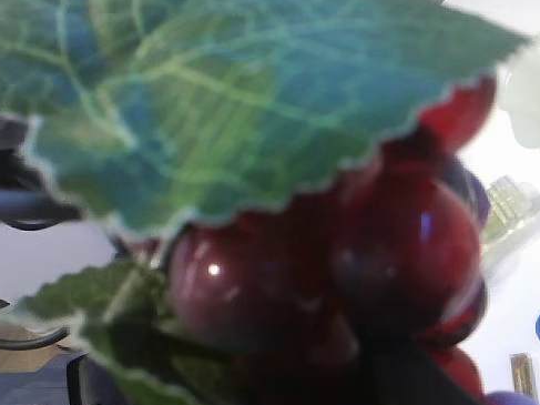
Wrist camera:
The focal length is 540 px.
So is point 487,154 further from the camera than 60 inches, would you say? no
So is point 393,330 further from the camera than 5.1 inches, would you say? no
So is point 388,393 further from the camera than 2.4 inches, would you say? yes
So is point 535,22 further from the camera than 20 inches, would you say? yes
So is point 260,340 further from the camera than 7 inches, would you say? no
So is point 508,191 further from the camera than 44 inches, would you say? no
